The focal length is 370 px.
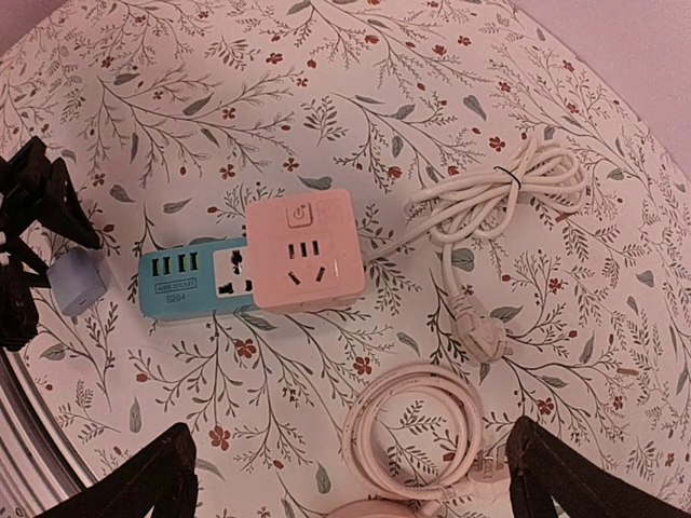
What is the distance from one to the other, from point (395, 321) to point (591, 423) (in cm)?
21.2

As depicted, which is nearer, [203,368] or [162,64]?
[203,368]

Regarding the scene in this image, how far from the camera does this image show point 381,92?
0.33m

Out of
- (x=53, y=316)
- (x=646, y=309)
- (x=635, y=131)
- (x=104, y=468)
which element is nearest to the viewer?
(x=104, y=468)

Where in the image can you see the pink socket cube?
(305,249)

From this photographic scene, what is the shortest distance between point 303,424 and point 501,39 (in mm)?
456

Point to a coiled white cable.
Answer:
(417, 425)

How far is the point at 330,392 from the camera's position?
25.9cm

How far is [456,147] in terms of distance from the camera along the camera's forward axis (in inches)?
12.48

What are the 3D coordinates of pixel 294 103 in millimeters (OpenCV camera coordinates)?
(-49, -142, 318)

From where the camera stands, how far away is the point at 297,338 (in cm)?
26.8

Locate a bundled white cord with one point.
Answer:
(519,188)

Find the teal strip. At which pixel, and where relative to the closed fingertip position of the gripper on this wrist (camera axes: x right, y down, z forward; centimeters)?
(194, 283), offset (-10.7, -3.4, 14.9)

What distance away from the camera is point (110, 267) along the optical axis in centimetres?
27.0

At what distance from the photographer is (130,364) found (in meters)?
0.25

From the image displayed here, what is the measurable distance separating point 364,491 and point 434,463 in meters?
0.06

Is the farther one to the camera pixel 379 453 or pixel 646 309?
pixel 646 309

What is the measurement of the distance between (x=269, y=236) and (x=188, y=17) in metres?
0.35

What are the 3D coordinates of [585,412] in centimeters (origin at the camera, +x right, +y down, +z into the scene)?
(21.5, 14.0, 26.3)

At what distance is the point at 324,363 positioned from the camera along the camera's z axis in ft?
0.87

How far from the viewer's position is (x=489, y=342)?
24.5 centimetres
